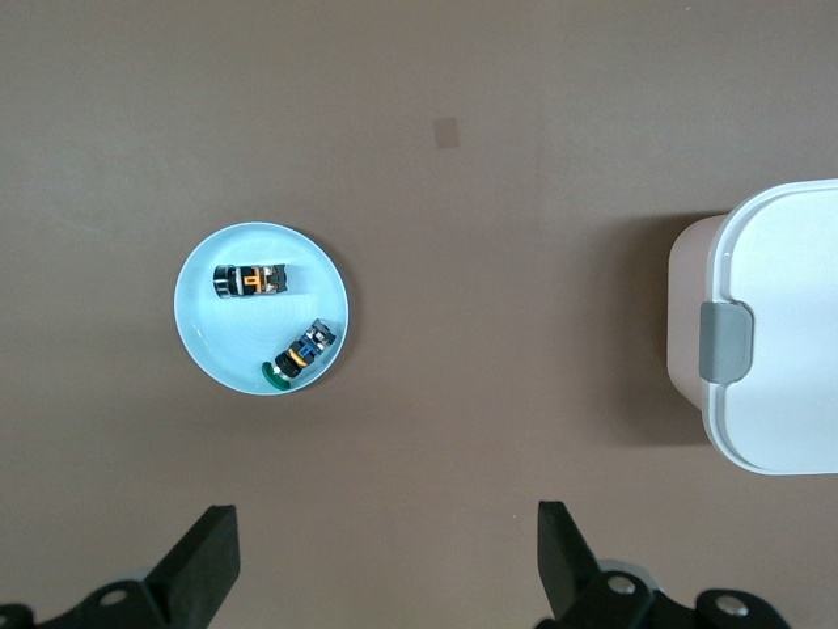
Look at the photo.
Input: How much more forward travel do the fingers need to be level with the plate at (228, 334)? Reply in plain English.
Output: The plate at (228, 334) is 15.6 in ahead.
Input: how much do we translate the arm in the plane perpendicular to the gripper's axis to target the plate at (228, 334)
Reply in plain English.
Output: 8.1 in left and 0.5 in up, roughly.
